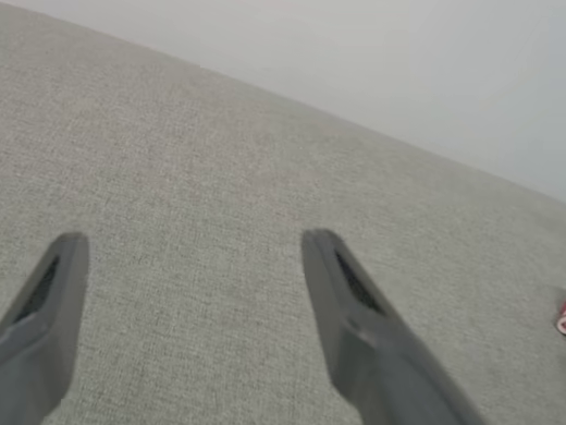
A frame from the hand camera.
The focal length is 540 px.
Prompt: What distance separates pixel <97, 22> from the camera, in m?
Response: About 0.597 metres

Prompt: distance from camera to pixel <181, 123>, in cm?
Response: About 35.5 centimetres

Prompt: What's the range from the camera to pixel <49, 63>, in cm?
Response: About 36.6 centimetres

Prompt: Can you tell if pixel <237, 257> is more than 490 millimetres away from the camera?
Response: No

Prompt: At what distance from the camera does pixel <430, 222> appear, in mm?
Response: About 374 millimetres

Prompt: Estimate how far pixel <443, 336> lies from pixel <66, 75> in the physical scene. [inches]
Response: About 11.3 inches

